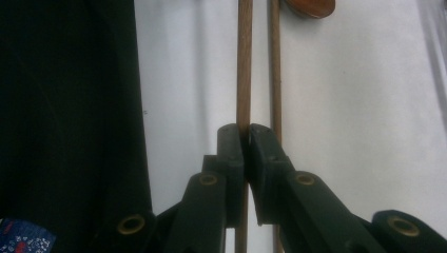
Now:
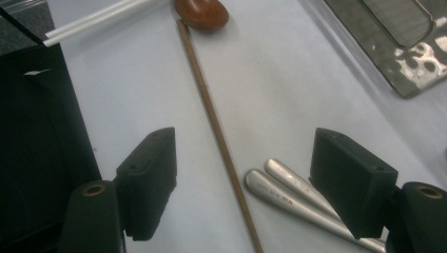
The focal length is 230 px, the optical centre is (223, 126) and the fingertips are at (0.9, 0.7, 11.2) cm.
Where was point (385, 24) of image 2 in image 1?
out of view
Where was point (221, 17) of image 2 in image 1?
[326, 6]
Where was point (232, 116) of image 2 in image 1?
[296, 124]
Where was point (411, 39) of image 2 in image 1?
out of view
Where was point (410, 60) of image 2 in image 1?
out of view
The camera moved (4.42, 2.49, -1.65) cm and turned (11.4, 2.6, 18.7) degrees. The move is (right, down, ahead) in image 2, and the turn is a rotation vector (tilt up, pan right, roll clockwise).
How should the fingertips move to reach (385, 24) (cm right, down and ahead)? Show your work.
In image 1: out of view, so can't triangulate
Estimated depth ≈ 18.8 cm
Right of the camera ≈ 13.4 cm
Down from the camera ≈ -8.4 cm
From the fingertips = (right, down, depth) - fingertips = (13.4, -8.4, 18.8) - (0.9, 0.7, 11.2) = (12.5, -9.1, 7.6) cm
Is that point where the fingertips would close? no
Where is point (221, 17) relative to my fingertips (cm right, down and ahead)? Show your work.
In image 1: (326, 6)
Lens distortion: small
Corrected for the turn = (326, 6) rotated by (-11.4, -2.6, -18.7) degrees = (273, 38)
Shift in x = 273 - 221 = 52 px
Pixels from centre = 273 - 223 = 50 px
Depth = (focal length · move right - pixels from centre · move ahead) / shift = (230 · 4.42 - 50 · (-1.65)) / 52 = (1016.6 - (-82.5)) / 52 = 1099.1 / 52 = 21.1 cm
Right of the camera = (x - centre x) · depth / focal length = (221 - 223) · 21.1 / 230 = -0.2 cm
Down from the camera = (y - centre y) · depth / focal length = (17 - 126) · 21.1 / 230 = -10.0 cm
From the fingertips = (right, down, depth) - fingertips = (-0.2, -10.0, 21.1) - (0.9, 0.7, 11.2) = (-1.1, -10.7, 9.9) cm
Is that point where the fingertips would close? no
